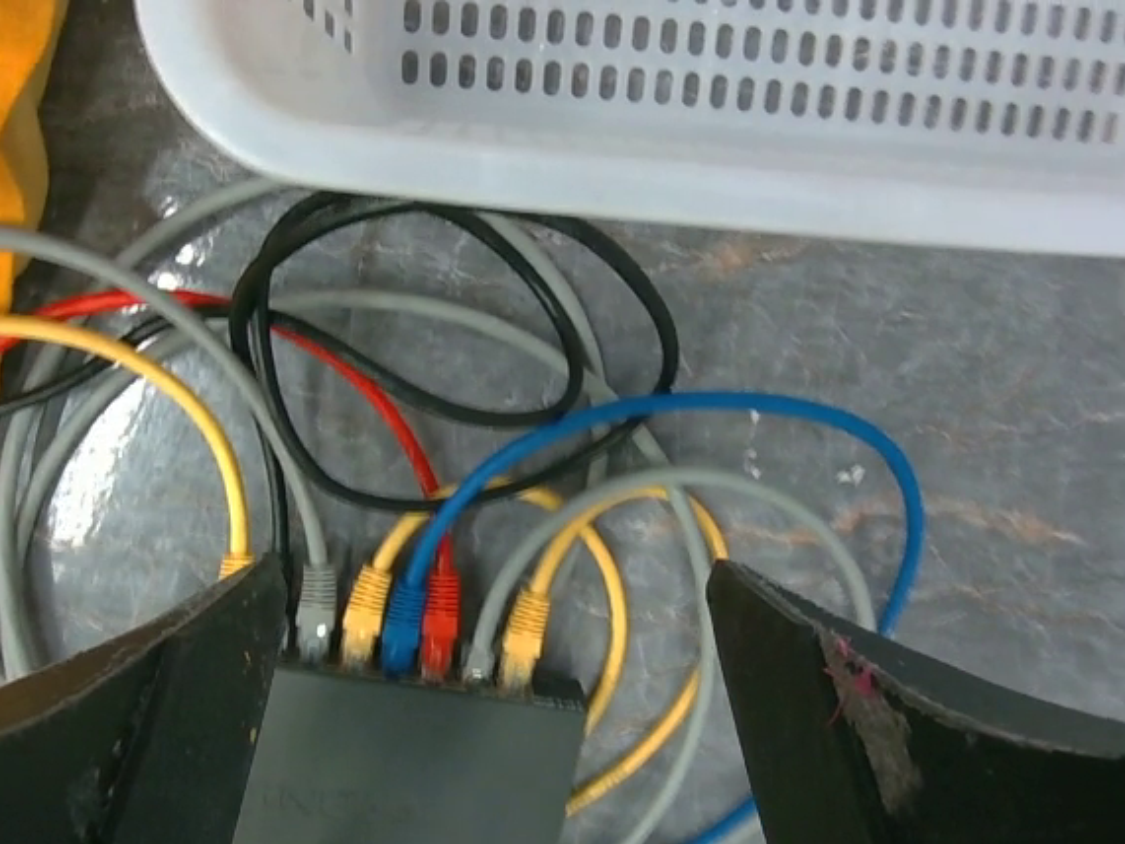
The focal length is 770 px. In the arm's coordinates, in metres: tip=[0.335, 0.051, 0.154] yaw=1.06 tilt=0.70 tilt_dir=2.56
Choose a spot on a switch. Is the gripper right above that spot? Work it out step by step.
Switch: pixel (406, 799)
Where the gripper would land: (478, 484)
Offset right in the picture ≈ -0.027 m
Offset up in the picture ≈ -0.117 m
Picture right, in the arm's axes = (cos(yaw), sin(yaw)) = (cos(1.06), sin(1.06)) = (0.489, 0.872)
Picture up, in the arm's axes = (-sin(yaw), cos(yaw)) = (-0.872, 0.489)
Move = offset right · picture right + offset up · picture up = -0.027 · (0.489, 0.872) + (-0.117) · (-0.872, 0.489) = (0.089, -0.081) m
Goal = tip + move = (0.335, 0.051) + (0.089, -0.081) = (0.424, -0.030) m
Length of the move = √(0.089² + (-0.081)²) = 0.120 m
Lined up (within 0.02 m)? 0.120 ≥ 0.02, so no
